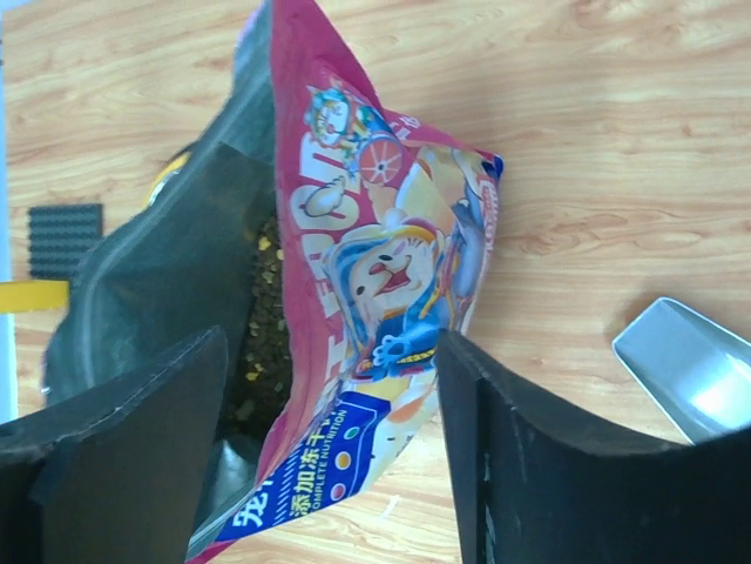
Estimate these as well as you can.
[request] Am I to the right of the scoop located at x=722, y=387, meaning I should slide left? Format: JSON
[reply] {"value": false}
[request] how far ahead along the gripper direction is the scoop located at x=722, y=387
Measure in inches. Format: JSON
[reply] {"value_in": 3.8}
